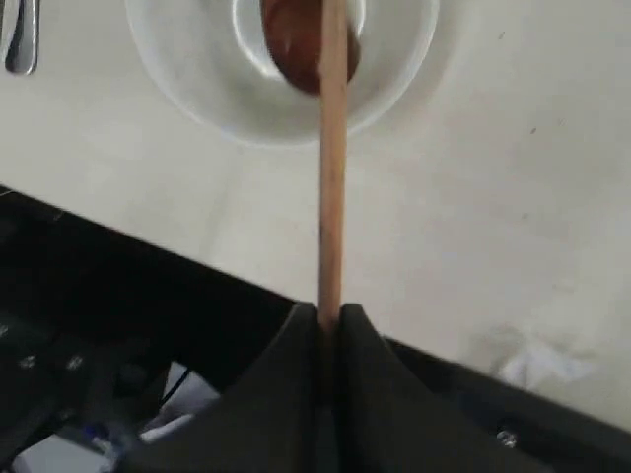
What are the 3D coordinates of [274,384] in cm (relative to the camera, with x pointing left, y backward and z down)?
(0.6, -7.8, 2.7)

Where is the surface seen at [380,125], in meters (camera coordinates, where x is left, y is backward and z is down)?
(-0.034, -0.254, -0.048)

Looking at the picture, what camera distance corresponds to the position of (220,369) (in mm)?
392

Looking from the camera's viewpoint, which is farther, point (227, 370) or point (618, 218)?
point (227, 370)

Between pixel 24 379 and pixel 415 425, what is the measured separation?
12.00 inches

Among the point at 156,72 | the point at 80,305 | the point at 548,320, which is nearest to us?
the point at 156,72

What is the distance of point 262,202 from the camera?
278 mm

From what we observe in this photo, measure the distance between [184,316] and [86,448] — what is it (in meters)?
0.147

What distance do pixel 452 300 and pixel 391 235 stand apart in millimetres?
51

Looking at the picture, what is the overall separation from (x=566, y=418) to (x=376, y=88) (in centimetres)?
20.8

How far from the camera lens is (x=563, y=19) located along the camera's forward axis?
228mm

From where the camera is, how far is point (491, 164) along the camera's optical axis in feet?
0.821

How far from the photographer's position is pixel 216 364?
1.287 feet

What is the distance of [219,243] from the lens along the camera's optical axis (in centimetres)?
29.1

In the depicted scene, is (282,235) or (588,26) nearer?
(588,26)

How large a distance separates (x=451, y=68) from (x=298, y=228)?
0.117m

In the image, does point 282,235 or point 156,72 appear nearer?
point 156,72

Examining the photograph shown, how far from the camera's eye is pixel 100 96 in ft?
0.908

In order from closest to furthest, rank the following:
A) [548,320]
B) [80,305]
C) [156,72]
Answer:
1. [156,72]
2. [548,320]
3. [80,305]

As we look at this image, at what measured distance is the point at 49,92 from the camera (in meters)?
0.281

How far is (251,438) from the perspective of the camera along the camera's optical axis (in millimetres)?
61

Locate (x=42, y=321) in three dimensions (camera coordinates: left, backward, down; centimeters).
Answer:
(16.8, -30.4, 6.4)
